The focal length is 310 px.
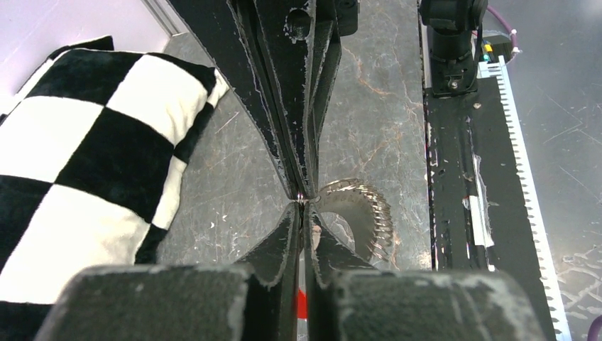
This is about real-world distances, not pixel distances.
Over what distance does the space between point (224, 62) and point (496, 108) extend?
0.496 metres

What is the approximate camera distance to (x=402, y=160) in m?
0.482

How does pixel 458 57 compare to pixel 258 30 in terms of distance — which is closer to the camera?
pixel 258 30

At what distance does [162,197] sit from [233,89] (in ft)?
1.620

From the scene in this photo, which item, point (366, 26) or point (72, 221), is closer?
point (72, 221)

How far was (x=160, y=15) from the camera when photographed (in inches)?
35.80

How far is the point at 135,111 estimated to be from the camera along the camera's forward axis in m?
0.530

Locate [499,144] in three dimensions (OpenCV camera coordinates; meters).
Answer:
(0.282, -0.039, 0.443)

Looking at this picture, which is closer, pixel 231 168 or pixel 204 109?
pixel 231 168

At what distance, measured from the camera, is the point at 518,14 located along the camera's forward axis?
1.835ft

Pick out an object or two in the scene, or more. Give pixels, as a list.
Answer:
- keyring [358,213]

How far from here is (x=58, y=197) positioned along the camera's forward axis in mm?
420

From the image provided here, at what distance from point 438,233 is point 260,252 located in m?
0.380

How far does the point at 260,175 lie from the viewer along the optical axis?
21.76 inches

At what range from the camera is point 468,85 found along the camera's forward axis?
502 mm

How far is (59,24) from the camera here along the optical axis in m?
0.666

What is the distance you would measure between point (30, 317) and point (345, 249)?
1.485ft

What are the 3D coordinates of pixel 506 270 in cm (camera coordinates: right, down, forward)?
(23.9, 11.8, 36.2)
